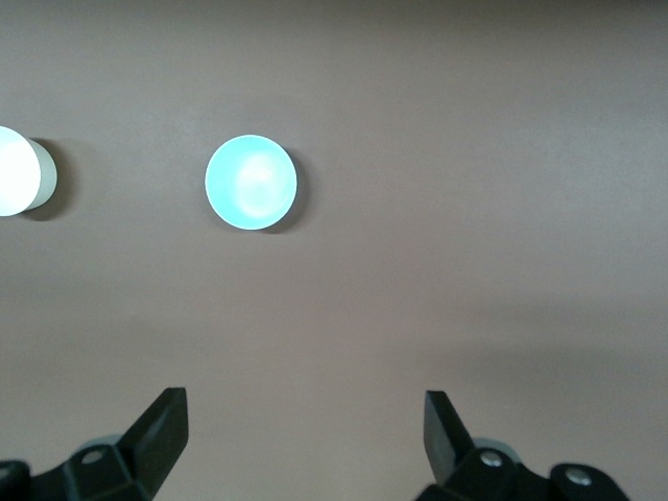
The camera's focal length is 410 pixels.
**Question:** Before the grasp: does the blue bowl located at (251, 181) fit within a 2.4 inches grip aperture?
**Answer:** No

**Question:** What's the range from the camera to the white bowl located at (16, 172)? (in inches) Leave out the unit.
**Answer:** 21.4

